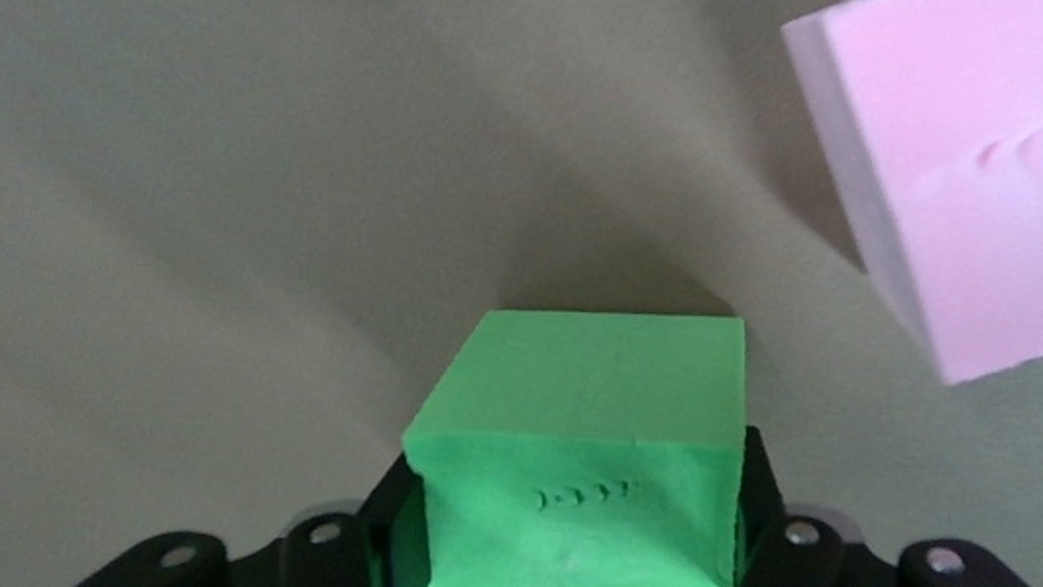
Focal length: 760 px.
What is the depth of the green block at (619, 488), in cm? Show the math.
Real size ≈ 5.4 cm
Edge pixels: (427, 488), (737, 488)
Size in pixels = 737 − 427 = 310 px
Depth = focal length × real size ÷ size in pixels = 760 × 5.4 ÷ 310 = 13.2 cm
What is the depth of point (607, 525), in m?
0.131
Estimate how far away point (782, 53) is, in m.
0.171
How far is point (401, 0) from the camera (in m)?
0.176
